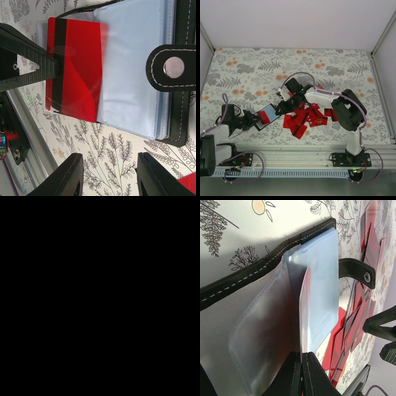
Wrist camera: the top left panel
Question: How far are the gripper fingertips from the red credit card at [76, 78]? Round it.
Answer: approximately 8 cm

